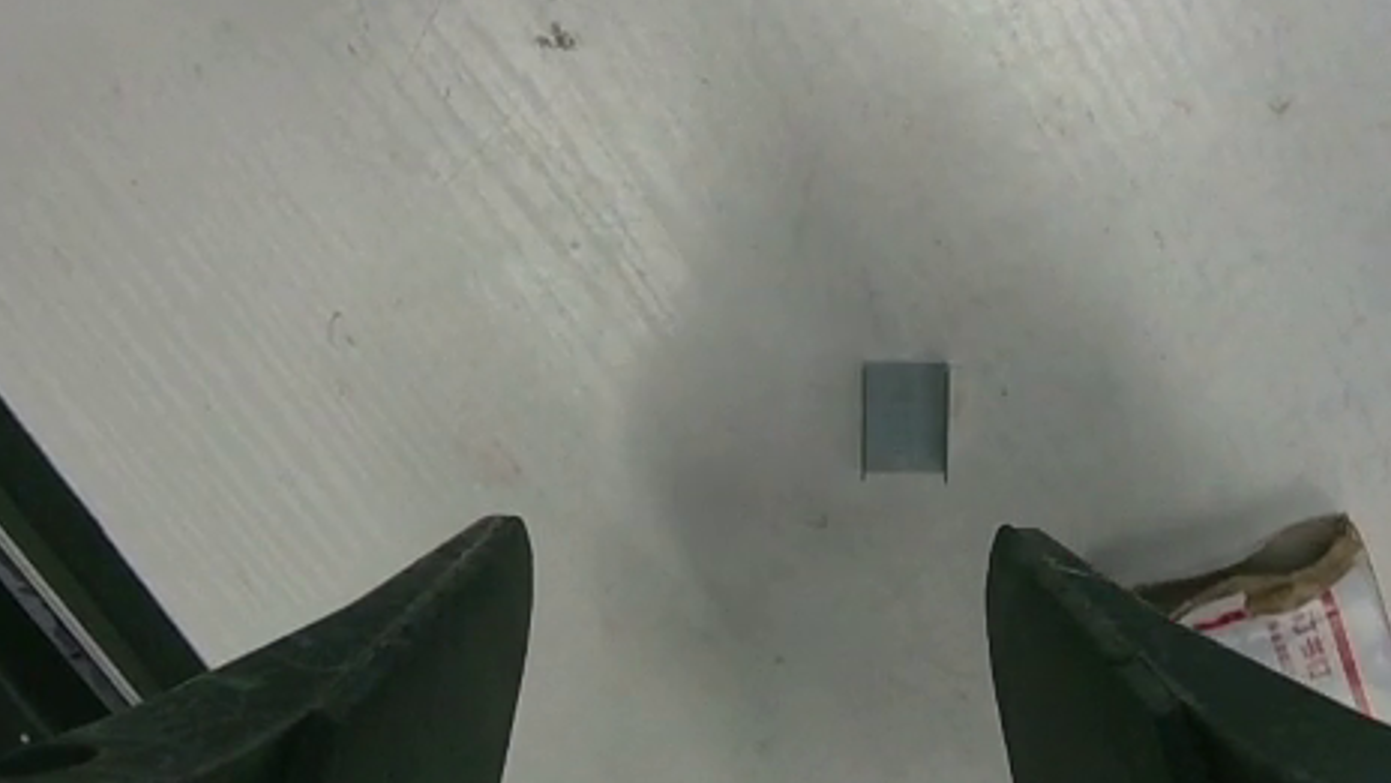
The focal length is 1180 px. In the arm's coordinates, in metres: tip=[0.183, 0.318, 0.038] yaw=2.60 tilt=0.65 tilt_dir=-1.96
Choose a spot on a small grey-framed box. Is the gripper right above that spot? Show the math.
Small grey-framed box: at (909, 394)
Going straight down, the gripper lands at: (783, 480)
Offset right in the picture ≈ 0.018 m
Offset up in the picture ≈ 0.014 m
Picture right, in the arm's axes = (cos(yaw), sin(yaw)) = (cos(2.60), sin(2.60)) = (-0.857, 0.516)
Picture up, in the arm's axes = (-sin(yaw), cos(yaw)) = (-0.516, -0.857)
Move = offset right · picture right + offset up · picture up = 0.018 · (-0.857, 0.516) + 0.014 · (-0.516, -0.857) = (-0.023, -0.003) m
Goal = tip + move = (0.183, 0.318) + (-0.023, -0.003) = (0.160, 0.315) m
Distance to move = √((-0.023)² + (-0.003)²) = 0.023 m
Lined up (within 0.02 m)? 0.023 ≥ 0.02, so no
